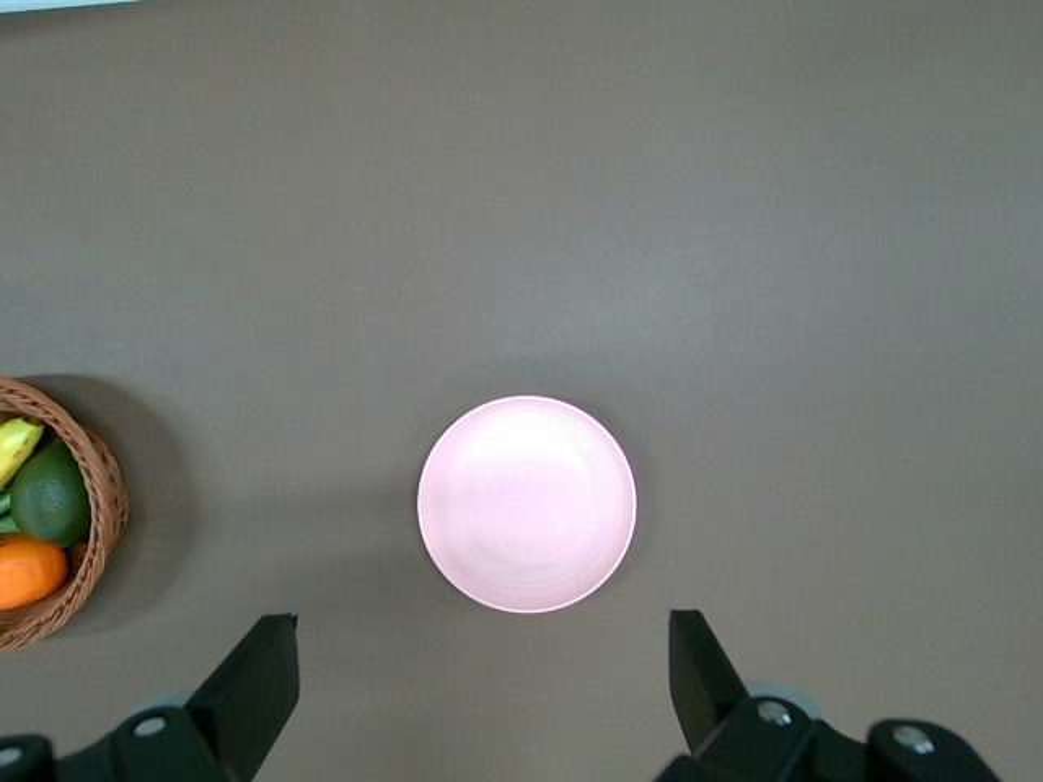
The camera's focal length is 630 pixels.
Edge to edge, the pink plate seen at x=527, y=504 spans 7.7 inches.
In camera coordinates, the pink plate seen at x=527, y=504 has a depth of 22.9 inches.
